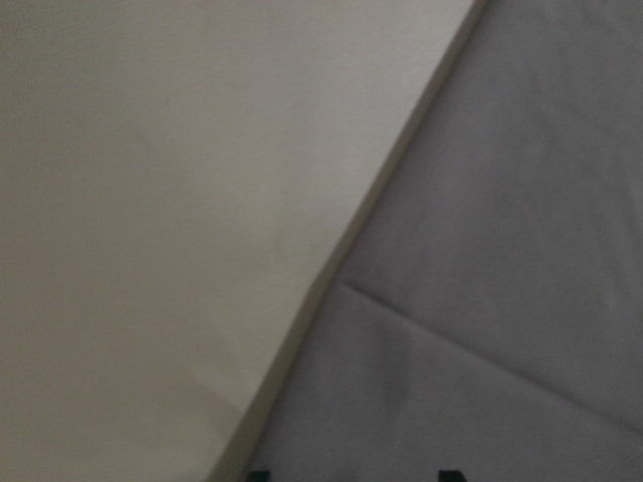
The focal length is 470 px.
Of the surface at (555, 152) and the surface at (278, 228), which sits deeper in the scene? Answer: surface at (555, 152)
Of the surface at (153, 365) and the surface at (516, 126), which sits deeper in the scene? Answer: surface at (516, 126)
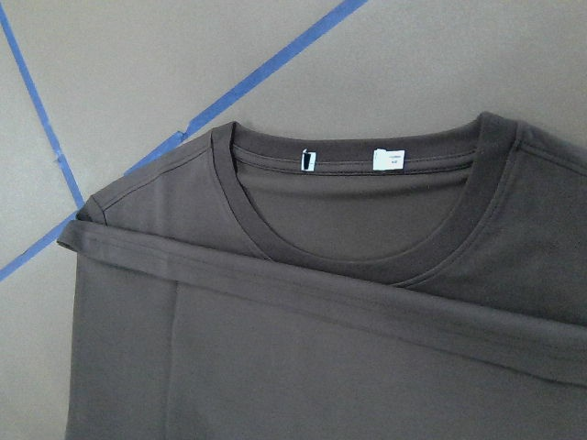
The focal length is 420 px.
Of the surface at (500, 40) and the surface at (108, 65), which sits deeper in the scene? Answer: surface at (108, 65)
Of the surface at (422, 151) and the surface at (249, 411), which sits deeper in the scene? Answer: surface at (249, 411)
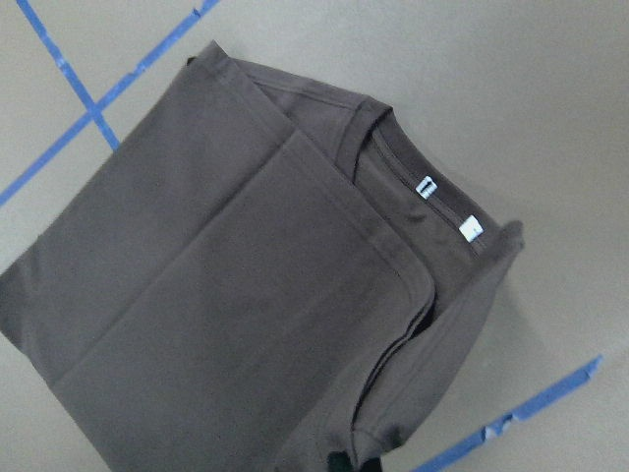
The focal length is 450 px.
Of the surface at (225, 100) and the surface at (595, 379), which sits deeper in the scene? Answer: surface at (225, 100)
